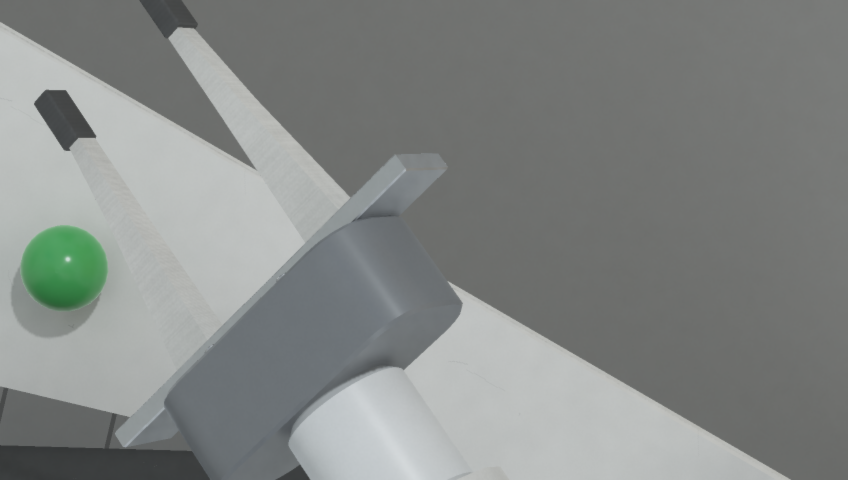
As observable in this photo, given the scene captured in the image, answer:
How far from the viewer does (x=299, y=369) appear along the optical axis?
606mm

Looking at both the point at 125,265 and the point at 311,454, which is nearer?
the point at 311,454

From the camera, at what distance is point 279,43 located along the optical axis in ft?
5.606

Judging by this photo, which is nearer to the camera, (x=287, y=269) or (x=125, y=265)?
(x=287, y=269)

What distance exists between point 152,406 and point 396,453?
0.293ft

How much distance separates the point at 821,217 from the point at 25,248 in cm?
89.4

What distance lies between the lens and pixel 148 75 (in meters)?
1.710

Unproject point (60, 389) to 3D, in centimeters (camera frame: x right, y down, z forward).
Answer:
(-17.1, 7.0, 100.3)

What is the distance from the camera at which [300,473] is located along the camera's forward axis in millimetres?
947

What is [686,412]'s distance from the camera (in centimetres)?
172.4

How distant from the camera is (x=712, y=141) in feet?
5.621

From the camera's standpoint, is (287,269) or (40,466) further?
(40,466)

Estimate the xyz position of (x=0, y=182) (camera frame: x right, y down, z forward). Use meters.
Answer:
(-0.198, -0.027, 0.998)

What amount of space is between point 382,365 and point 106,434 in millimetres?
411

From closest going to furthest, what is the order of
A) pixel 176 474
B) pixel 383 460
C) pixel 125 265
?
pixel 383 460 < pixel 176 474 < pixel 125 265

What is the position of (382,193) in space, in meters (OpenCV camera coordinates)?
(-0.012, -0.013, 0.601)

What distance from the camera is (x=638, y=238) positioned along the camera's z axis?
5.633ft

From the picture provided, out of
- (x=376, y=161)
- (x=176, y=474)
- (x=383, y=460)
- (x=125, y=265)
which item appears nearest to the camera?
(x=383, y=460)

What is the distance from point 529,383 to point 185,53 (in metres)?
0.399

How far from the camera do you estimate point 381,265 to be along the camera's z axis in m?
0.599

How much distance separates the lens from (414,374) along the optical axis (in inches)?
39.48

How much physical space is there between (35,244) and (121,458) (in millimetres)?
105

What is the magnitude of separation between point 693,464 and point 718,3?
0.770 metres
